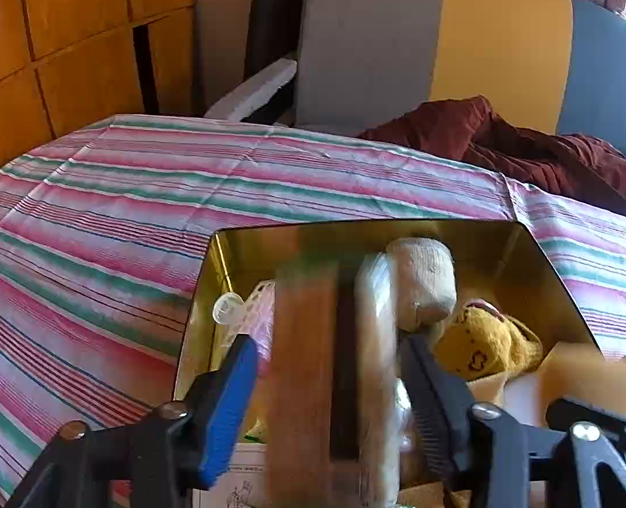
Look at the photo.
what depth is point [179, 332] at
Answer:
0.272 metres
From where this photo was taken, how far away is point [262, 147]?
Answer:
0.487 metres
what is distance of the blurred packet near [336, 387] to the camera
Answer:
0.101 metres
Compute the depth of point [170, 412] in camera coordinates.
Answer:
0.076 metres
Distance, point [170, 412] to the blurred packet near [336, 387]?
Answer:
0.049 metres
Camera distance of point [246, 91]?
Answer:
0.714 metres
